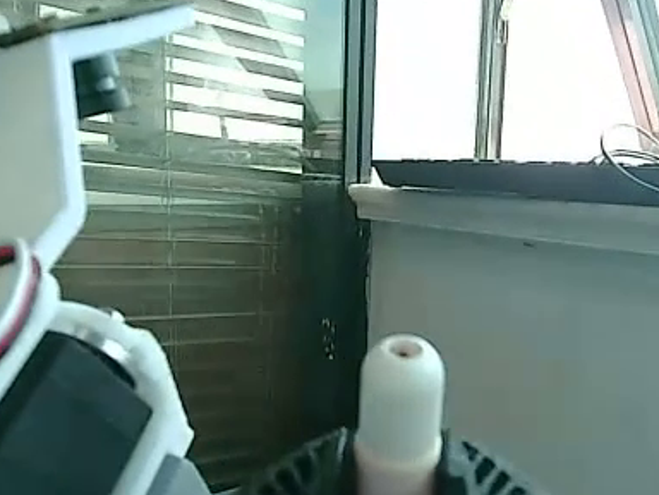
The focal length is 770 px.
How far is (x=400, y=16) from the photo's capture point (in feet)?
2.714

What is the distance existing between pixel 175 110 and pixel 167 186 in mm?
68

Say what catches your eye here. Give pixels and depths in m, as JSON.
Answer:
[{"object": "black motor", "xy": [24, 409], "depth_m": 0.126}, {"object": "pen", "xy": [400, 427], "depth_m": 0.109}]

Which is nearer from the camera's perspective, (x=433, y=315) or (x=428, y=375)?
(x=428, y=375)

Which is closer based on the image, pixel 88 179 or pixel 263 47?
pixel 88 179

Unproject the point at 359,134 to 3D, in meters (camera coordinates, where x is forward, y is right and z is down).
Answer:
(0.791, 0.031, -0.113)

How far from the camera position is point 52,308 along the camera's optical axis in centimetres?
13.3

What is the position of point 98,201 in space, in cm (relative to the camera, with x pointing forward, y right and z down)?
(68.2, -19.2, -3.7)

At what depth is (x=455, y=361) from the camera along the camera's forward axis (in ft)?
2.238

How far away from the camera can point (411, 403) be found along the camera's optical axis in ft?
0.352

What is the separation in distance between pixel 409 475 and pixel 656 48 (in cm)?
96.8

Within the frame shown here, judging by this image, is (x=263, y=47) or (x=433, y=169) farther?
(x=263, y=47)

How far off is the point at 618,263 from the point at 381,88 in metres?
0.366

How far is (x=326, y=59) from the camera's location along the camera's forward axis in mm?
789

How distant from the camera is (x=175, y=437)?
0.507ft

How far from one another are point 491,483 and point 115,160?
0.630 metres

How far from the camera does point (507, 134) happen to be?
89.6 cm

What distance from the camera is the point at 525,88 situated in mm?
907
